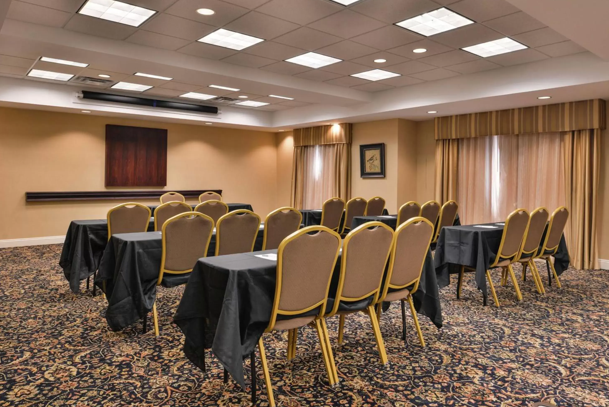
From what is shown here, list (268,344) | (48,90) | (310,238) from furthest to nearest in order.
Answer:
(48,90), (268,344), (310,238)

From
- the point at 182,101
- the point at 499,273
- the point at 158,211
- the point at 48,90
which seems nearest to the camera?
the point at 158,211

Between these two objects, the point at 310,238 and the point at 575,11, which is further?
the point at 575,11

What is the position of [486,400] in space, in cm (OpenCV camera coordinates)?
(106, 115, 258)

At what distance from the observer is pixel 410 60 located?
623 centimetres

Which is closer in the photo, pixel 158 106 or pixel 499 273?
pixel 499 273

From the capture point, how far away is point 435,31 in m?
5.03

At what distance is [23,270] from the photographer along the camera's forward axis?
6.20m

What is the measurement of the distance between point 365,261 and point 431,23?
3183 mm

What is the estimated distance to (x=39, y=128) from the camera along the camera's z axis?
8.68m

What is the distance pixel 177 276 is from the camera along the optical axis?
3.76 meters

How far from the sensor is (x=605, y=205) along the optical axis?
703cm

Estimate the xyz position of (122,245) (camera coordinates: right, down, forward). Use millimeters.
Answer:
(-1487, 344, 3629)

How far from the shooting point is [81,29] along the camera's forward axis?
512 centimetres

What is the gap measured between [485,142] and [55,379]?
25.9ft

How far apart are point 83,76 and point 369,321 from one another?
20.2 ft

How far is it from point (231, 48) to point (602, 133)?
19.0 ft

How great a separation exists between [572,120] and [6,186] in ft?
32.8

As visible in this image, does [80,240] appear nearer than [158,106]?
Yes

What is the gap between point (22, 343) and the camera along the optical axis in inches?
134

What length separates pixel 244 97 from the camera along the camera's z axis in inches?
351

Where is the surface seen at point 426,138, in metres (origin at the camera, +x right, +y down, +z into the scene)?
(2.65, -1.40, 9.66)

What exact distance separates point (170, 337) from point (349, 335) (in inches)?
57.1
